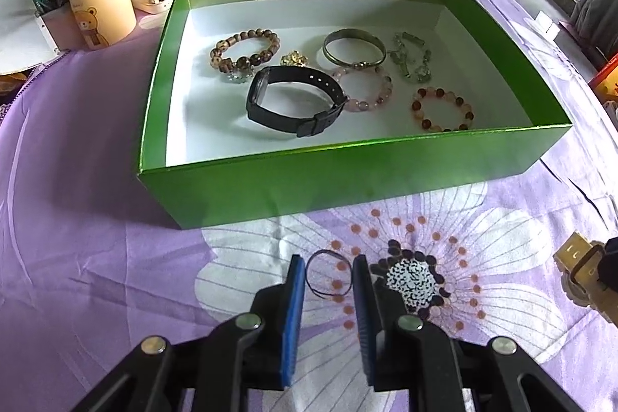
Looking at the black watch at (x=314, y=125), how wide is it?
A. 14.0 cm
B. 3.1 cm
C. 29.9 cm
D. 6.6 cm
D
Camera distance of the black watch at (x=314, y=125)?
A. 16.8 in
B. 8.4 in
B
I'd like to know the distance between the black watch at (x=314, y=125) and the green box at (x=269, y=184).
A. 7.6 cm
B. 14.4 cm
A
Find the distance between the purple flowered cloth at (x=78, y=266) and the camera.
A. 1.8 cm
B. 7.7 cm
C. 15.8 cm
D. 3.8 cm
C
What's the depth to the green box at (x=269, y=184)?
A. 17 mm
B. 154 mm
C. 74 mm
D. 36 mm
B
